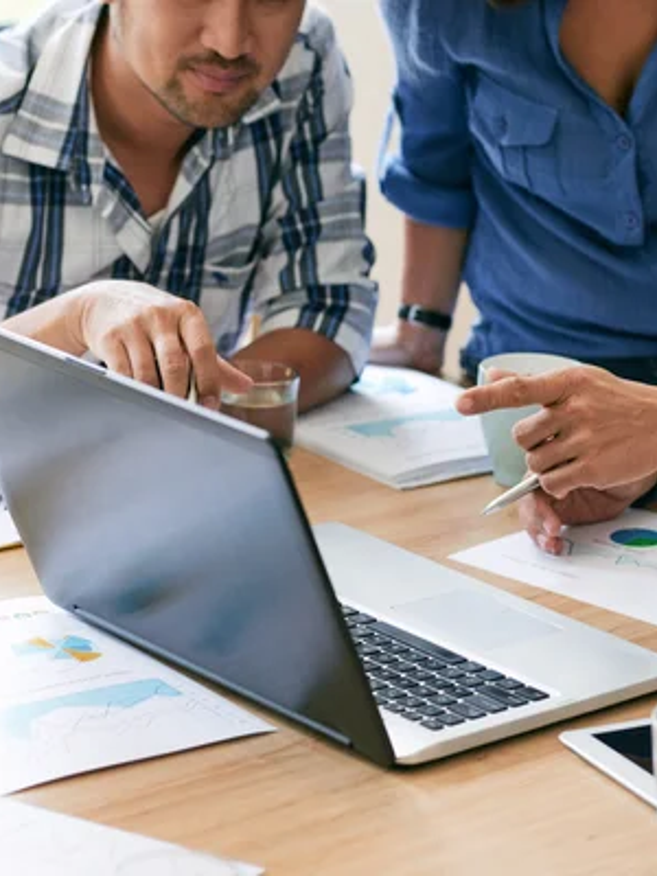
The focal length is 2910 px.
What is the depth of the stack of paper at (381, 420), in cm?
278.8
